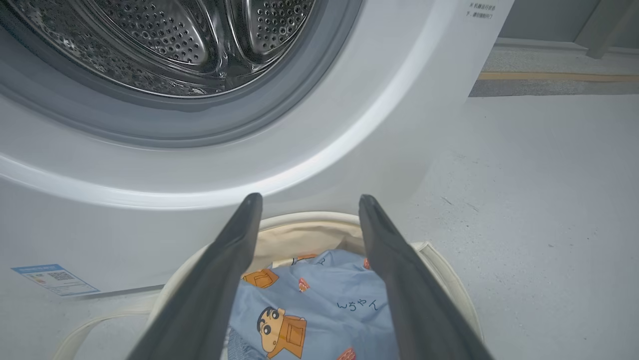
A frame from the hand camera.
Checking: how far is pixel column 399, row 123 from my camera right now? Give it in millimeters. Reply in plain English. I'd say 283mm.
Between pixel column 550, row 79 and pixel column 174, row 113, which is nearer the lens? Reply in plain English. Pixel column 174, row 113 is closest.
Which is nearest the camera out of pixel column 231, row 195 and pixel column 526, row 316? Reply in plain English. It looks like pixel column 231, row 195 is nearer.
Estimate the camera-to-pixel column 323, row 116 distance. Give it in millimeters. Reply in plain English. Roughly 280mm from the viewpoint.
